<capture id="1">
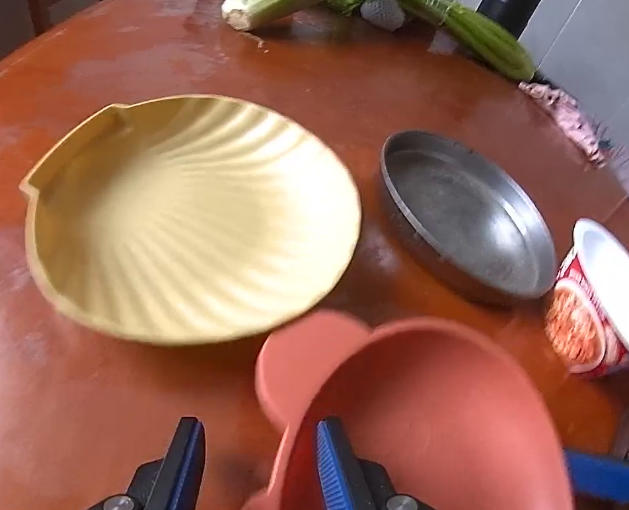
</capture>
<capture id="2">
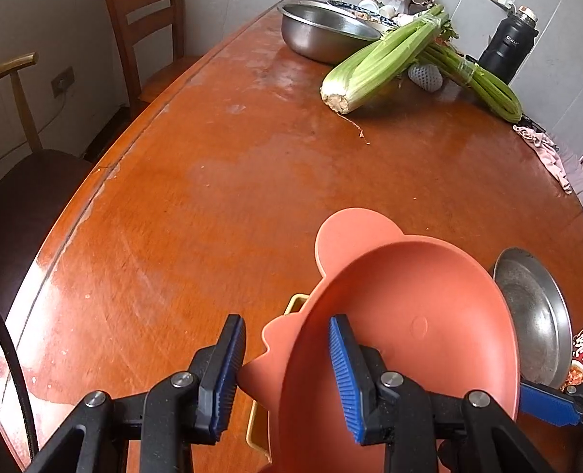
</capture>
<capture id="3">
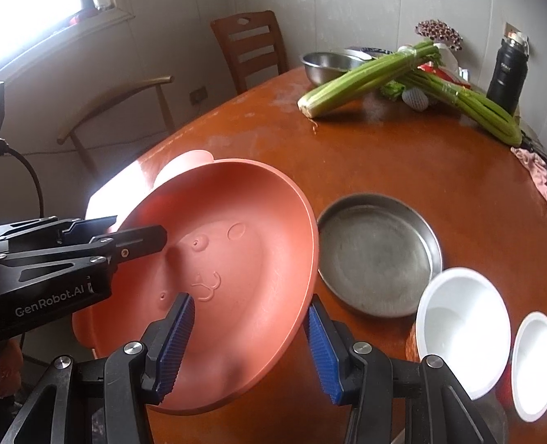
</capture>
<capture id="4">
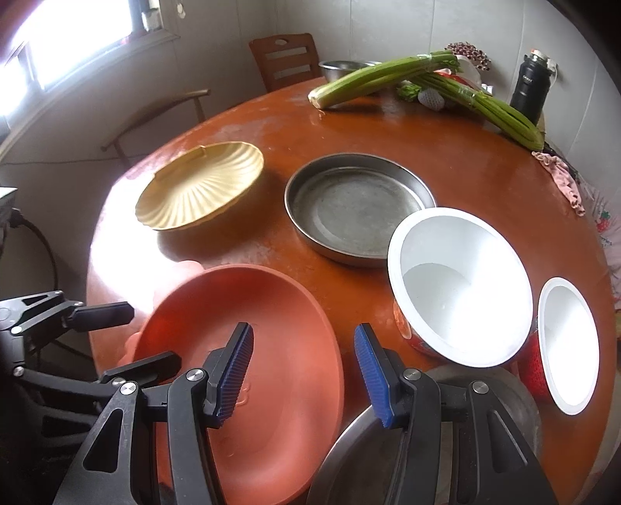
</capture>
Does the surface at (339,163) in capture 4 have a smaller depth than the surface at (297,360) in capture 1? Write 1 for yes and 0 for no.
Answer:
0
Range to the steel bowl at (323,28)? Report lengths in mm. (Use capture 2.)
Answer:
321
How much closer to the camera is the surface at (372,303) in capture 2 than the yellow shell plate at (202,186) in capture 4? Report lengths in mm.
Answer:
105
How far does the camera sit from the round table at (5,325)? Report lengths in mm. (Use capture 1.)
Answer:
124
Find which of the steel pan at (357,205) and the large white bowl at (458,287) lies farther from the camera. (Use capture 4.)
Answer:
steel pan
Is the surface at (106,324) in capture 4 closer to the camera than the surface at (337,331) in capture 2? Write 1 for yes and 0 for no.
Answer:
0
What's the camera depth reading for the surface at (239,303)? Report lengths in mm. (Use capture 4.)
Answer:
156
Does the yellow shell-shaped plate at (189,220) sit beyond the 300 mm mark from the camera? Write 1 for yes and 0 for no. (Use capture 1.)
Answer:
0
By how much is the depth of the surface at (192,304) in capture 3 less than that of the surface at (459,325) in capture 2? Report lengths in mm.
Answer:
32
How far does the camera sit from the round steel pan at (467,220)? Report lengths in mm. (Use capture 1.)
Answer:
263
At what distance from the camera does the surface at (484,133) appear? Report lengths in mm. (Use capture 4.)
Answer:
352
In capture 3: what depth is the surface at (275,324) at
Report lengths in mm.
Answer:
117
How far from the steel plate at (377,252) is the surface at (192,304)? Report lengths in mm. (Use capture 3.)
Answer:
198
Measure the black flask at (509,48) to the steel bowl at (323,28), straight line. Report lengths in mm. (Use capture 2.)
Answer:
537
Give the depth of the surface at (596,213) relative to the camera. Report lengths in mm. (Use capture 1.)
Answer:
405
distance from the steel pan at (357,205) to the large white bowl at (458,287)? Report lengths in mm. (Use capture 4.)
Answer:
119
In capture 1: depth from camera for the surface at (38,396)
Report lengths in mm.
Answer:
113
